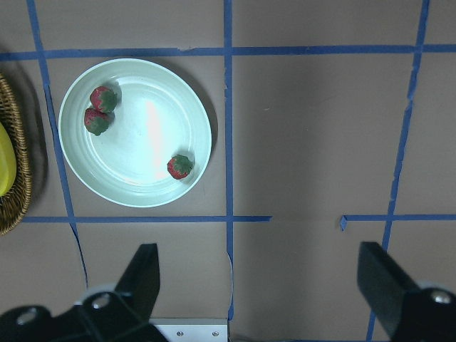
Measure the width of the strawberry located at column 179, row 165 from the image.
2.9 cm
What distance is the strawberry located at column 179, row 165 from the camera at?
43.6 cm
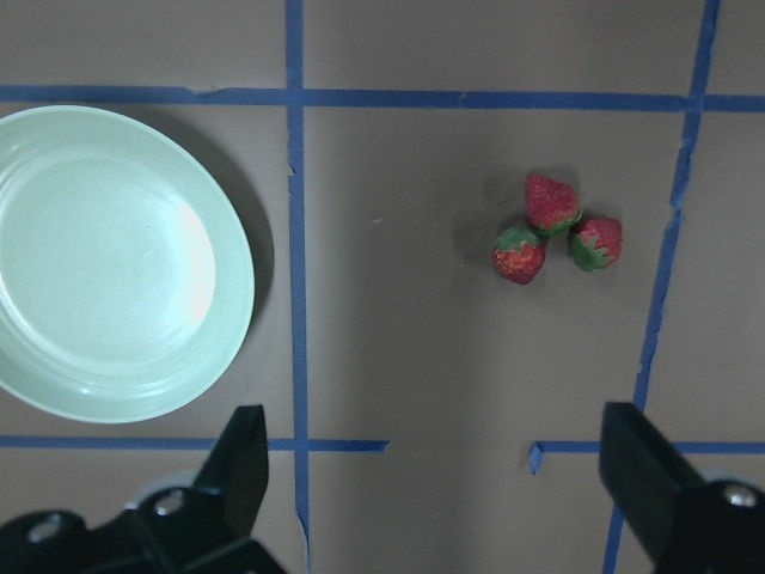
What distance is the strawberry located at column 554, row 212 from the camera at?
32.4 cm
